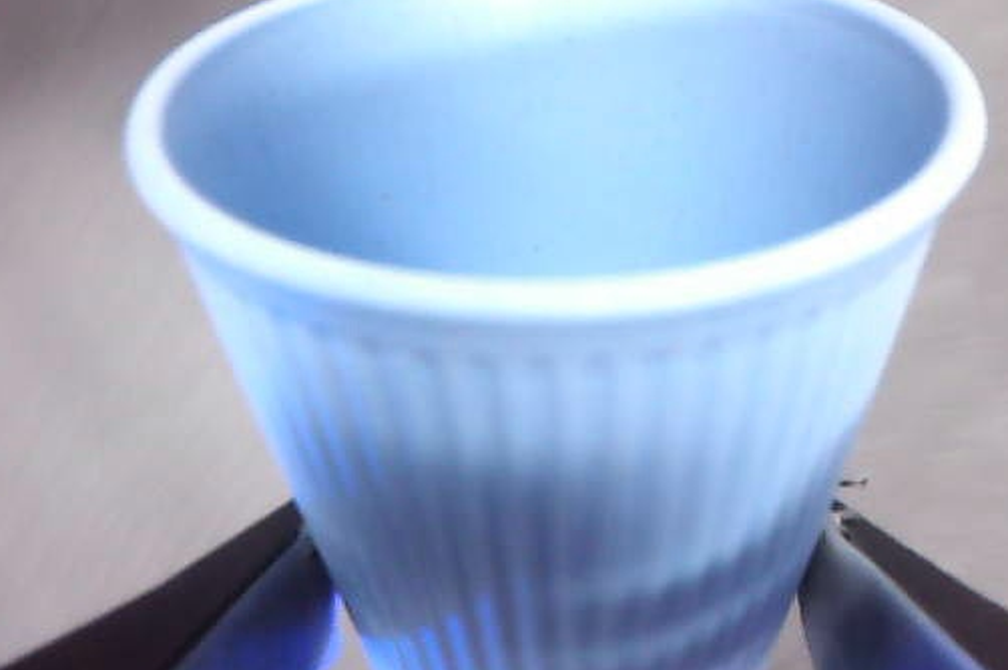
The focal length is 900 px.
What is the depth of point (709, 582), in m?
0.09
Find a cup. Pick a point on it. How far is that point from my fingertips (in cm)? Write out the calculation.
Where the fingertips would meet: pixel (569, 508), depth: about 13.4 cm
Cup: pixel (557, 235), depth: about 12.7 cm
Forward = object depth - fingertip depth = 12.7 - 13.4 = -0.7 cm
Right of the fingertips: about -0.2 cm
Down from the fingertips: about -4.0 cm
Distance = sqrt(forward^2 + right^2 + down^2) = sqrt((-0.7)^2 + (-0.2)^2 + (-4.0)^2) = 4.1 cm
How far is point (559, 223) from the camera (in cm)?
12.6
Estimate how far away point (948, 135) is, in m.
0.07
